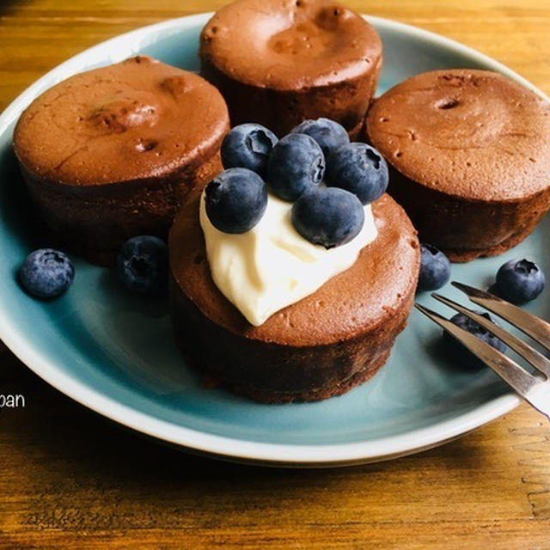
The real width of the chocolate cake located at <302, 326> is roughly 6.2cm.
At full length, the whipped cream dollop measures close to 4.2cm.
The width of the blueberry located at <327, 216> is 1.8cm.
